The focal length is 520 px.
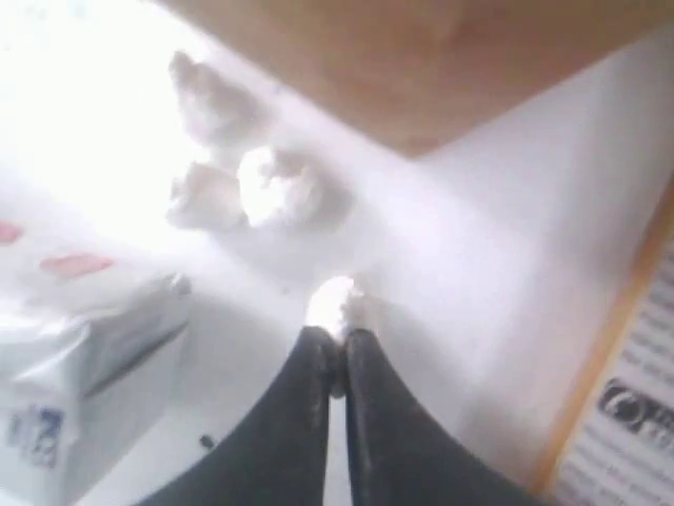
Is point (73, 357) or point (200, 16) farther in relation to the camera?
point (200, 16)

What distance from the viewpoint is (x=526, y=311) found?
4.95 inches

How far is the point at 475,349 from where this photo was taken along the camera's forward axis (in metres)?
0.129

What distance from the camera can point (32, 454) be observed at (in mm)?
97

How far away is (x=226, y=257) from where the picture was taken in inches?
5.38

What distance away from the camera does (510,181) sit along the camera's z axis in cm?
12.4

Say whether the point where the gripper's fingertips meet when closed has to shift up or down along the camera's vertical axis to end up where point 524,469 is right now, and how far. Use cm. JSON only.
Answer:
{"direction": "down", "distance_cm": 2.4}

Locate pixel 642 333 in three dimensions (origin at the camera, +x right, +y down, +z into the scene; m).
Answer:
(0.062, 0.021, 0.105)

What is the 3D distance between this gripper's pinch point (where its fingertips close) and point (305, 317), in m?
0.019

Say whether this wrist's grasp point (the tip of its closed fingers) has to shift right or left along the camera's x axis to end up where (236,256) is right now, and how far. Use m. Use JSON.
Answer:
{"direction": "left", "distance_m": 0.025}

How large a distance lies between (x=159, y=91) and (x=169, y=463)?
0.333ft

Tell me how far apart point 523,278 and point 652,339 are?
29 millimetres

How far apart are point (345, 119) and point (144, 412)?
0.085 m

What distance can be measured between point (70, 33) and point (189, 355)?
9.1cm

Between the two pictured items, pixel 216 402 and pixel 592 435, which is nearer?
pixel 592 435

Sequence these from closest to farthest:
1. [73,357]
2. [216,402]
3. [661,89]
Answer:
[73,357], [661,89], [216,402]

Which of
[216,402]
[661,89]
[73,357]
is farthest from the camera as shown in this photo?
[216,402]

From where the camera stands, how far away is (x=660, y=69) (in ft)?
0.383

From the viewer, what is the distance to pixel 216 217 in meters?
0.133

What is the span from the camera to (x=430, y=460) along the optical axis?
0.069 meters

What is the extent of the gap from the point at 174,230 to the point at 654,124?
0.119m

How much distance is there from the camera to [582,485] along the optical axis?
4.26 inches

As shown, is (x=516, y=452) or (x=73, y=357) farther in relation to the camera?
(x=516, y=452)

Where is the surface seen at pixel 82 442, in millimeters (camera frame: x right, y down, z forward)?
(-48, 40, 99)

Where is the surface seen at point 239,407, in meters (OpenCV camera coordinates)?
(-0.026, 0.048, 0.141)

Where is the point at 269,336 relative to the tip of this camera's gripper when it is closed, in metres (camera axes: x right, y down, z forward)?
(-0.017, -0.004, 0.017)
